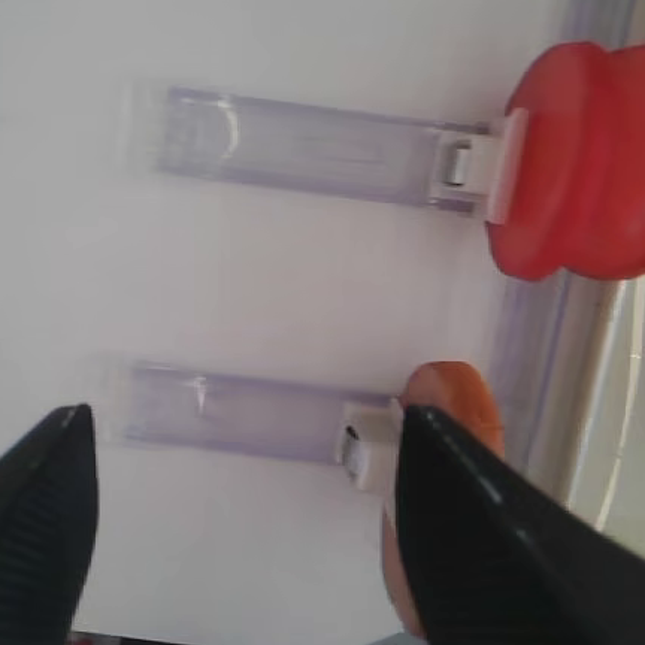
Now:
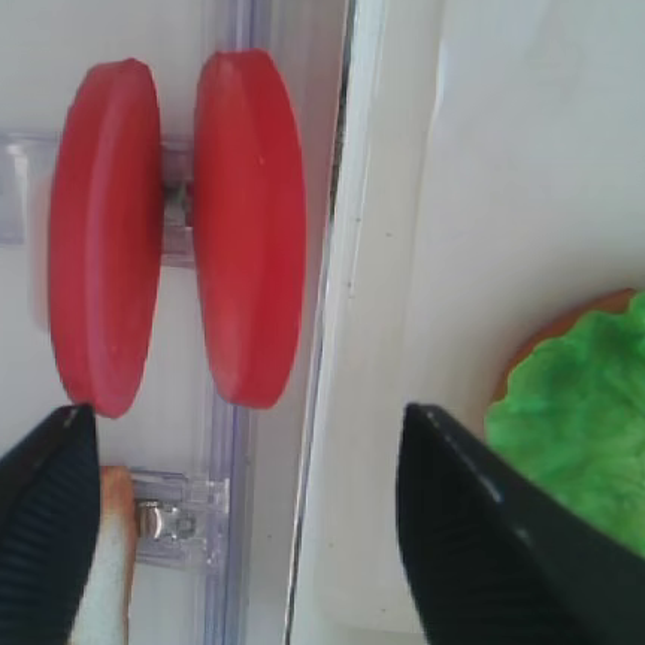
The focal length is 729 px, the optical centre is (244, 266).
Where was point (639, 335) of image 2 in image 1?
out of view
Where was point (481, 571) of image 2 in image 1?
on the gripper
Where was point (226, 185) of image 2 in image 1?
[637, 118]
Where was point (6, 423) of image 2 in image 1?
[337, 350]
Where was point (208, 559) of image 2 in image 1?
hidden
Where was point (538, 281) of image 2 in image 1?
out of view
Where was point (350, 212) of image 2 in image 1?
hidden
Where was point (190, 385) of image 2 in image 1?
[488, 324]
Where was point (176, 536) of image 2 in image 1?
hidden
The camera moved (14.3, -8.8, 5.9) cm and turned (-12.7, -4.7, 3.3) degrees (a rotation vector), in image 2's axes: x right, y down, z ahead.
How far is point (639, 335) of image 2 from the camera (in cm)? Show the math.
Same point in image 1: out of view, so can't triangulate
Depth by eye ≈ 19.5 cm
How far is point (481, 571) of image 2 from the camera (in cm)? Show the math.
Same point in image 1: it moves with the camera, so can't triangulate
Depth by eye ≈ 8.5 cm
